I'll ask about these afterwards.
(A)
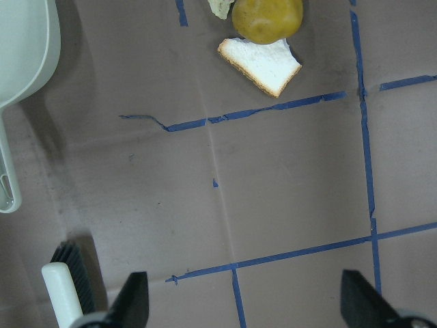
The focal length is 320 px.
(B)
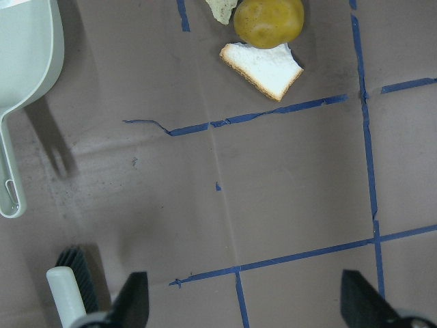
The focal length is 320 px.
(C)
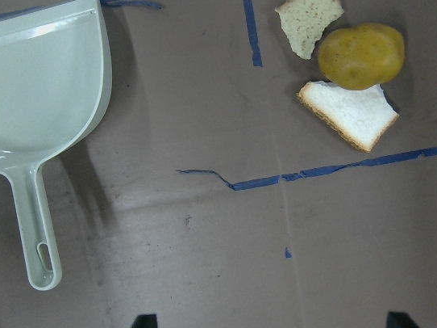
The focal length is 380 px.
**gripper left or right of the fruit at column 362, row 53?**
left

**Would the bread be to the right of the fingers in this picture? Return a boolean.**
True

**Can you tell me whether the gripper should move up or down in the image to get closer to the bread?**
up

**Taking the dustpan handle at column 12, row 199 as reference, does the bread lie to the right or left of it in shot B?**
right

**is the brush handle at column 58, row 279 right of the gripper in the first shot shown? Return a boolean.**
False

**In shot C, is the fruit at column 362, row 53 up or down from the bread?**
up

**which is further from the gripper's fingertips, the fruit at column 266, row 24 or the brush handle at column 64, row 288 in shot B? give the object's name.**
brush handle

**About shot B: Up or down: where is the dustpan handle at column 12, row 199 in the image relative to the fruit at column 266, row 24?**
down

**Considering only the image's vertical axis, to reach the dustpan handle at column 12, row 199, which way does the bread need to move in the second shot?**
down

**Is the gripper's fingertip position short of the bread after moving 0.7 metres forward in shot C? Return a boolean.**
False

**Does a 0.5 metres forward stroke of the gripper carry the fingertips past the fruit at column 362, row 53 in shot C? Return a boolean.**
True

